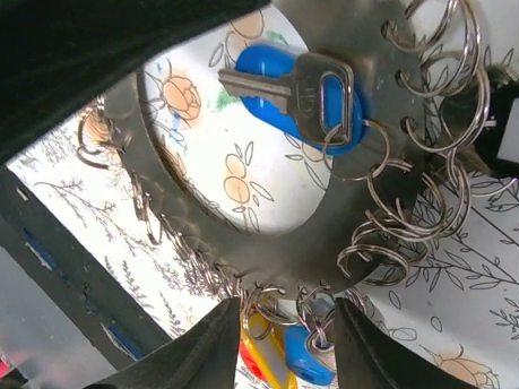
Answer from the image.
### Which is closer to the end-of-arm tool, the blue tag at (305,368) or the blue-headed key at (303,94)?
the blue tag

